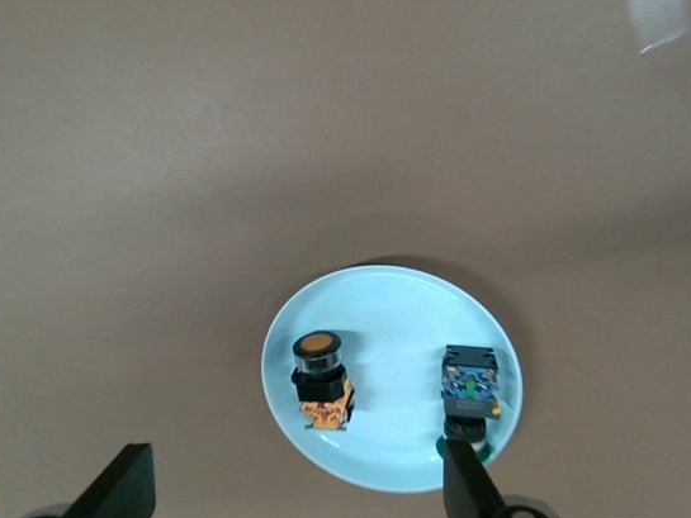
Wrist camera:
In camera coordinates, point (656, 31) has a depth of 26 centimetres.
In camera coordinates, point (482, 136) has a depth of 29 centimetres.
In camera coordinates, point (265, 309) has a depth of 36 centimetres.
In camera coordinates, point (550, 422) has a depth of 34 centimetres.
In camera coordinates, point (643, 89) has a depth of 27 centimetres.
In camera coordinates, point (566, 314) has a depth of 31 centimetres.
